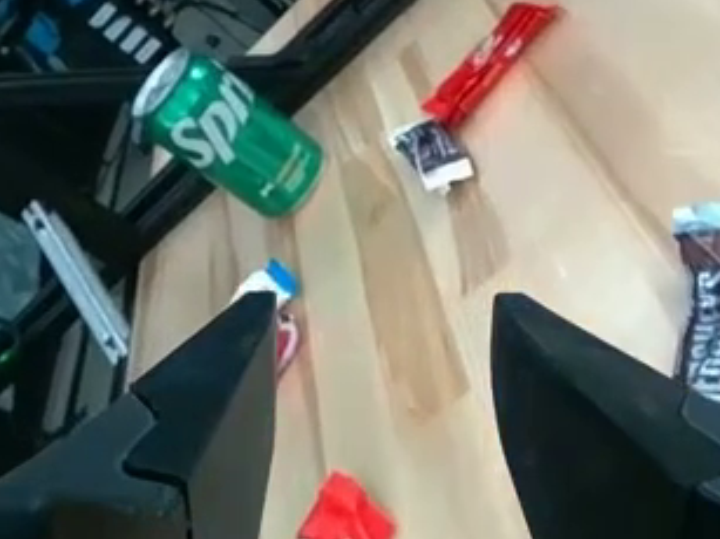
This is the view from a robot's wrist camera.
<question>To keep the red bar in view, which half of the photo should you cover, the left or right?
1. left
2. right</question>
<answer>1</answer>
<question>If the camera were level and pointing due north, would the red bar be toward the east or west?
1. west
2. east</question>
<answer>2</answer>
